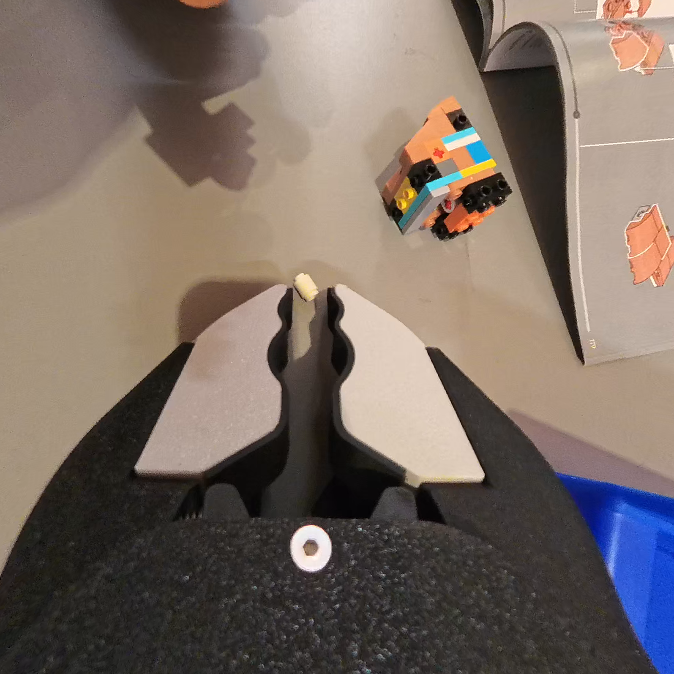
Q: Where along the depth axis is pixel (61, 211), counting from the camera, in millimetres?
A: 135
Q: Would you say pixel (430, 12) is behind pixel (246, 308), depth-wise, from the camera's view?
A: Yes.
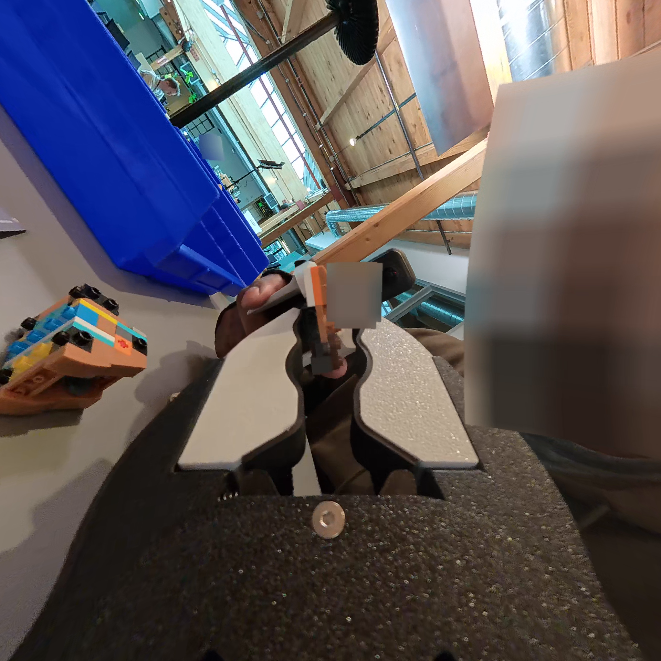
Q: Where along the depth axis is pixel (111, 10), counting from the camera, in millimetres?
A: 4247
Q: Would you say pixel (122, 347) is behind pixel (307, 24), depth-wise, from the camera's view?
A: No.
